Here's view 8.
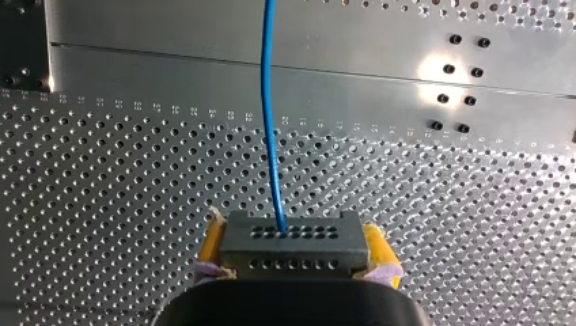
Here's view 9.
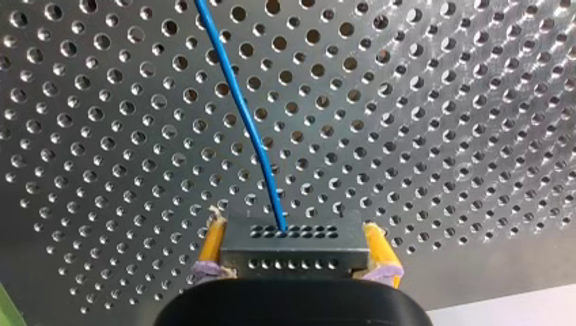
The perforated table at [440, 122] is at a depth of twenty-five centimetres.
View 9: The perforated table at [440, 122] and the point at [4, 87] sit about twenty-six centimetres from each other.
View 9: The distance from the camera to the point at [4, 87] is twenty-three centimetres.
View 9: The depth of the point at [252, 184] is twenty-seven centimetres.
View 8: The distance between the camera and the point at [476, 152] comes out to forty-seven centimetres.
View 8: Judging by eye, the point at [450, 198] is forty-eight centimetres from the camera.
